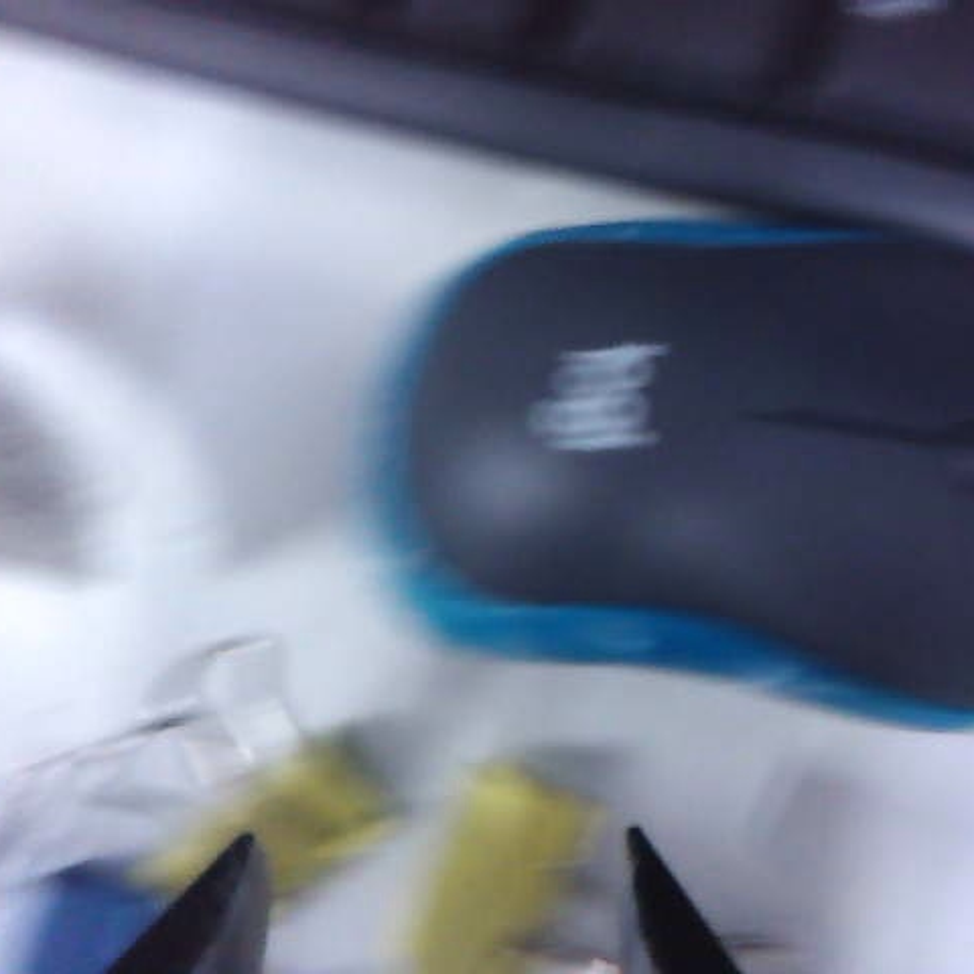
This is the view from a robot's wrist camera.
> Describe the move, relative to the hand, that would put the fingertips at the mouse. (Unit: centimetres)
3.5 cm right, then 3.4 cm up, then 2.1 cm forward
